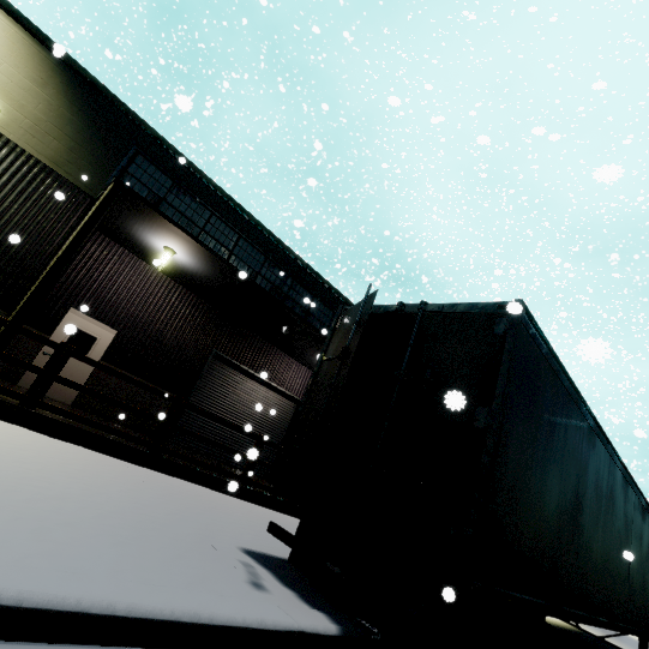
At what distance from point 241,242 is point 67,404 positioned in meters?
7.21

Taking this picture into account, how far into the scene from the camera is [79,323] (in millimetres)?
11254

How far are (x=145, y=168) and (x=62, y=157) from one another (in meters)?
2.09

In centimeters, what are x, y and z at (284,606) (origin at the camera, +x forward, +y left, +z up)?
(368, 38, -257)

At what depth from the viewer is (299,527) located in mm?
4785

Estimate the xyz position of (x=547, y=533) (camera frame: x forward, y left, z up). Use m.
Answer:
(4.86, -2.63, -2.45)

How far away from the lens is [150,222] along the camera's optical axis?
9438 mm

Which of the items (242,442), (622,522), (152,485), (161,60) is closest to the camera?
(152,485)

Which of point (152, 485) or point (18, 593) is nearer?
point (18, 593)

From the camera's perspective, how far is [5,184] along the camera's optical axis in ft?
27.4

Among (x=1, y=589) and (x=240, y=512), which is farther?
(x=240, y=512)

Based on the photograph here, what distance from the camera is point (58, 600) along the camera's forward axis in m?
2.19

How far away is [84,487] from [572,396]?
6.46 meters

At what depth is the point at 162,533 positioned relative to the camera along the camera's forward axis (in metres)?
4.15

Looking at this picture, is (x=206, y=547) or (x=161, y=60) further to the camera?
(x=161, y=60)

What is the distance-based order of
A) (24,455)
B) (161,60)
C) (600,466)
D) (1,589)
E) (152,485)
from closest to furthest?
1. (1,589)
2. (24,455)
3. (152,485)
4. (600,466)
5. (161,60)

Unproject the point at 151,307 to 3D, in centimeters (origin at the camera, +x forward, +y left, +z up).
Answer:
(1261, 584, 60)

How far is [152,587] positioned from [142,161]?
35.9 ft

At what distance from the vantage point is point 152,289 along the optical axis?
1263 centimetres

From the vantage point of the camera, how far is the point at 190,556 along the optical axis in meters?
3.94

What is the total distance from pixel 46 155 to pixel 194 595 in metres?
10.4

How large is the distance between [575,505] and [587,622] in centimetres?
177

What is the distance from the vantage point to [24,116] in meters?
8.56
